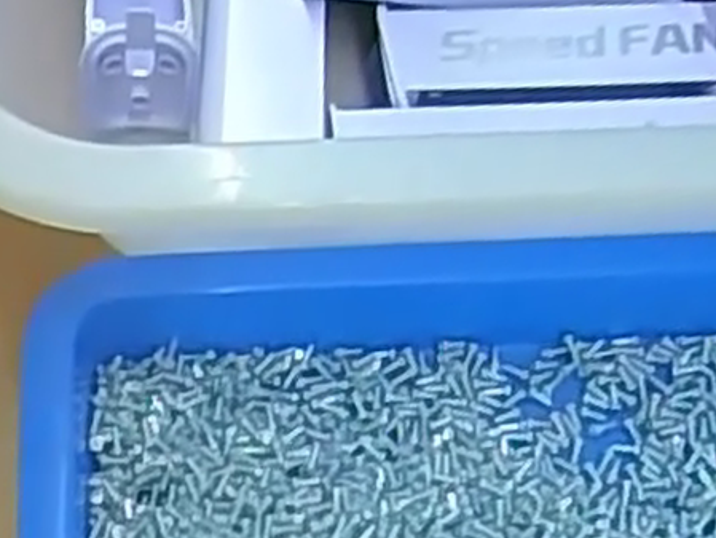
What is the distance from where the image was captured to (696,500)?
28.5 centimetres

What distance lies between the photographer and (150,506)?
10.28 inches

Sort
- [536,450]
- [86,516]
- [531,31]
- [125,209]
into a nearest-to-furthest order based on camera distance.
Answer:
[125,209] < [86,516] < [536,450] < [531,31]

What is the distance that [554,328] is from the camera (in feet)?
0.978

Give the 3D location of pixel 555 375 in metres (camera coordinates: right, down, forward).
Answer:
(0.046, 0.025, 0.297)

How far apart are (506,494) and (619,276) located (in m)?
0.056

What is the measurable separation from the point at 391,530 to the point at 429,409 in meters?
0.033

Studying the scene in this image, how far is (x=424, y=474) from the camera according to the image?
27.5 centimetres

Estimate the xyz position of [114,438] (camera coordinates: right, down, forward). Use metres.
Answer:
(-0.052, 0.036, 0.268)

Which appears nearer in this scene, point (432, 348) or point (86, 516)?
point (86, 516)

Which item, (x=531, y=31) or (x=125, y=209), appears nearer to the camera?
(x=125, y=209)

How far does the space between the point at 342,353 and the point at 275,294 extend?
23 millimetres

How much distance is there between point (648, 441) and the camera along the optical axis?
291mm

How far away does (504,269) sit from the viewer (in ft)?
0.940

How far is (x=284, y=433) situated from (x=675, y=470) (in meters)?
0.088

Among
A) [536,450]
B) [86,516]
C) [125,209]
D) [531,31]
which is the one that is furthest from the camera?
[531,31]

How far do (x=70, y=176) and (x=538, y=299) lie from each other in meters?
0.119

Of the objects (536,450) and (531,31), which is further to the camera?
(531,31)

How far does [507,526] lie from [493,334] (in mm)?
46

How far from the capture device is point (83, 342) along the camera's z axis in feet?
0.902

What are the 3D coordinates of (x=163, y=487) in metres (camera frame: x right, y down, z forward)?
(-0.041, 0.046, 0.265)

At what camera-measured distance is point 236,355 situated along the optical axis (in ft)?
0.948

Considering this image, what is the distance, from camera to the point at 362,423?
284 millimetres
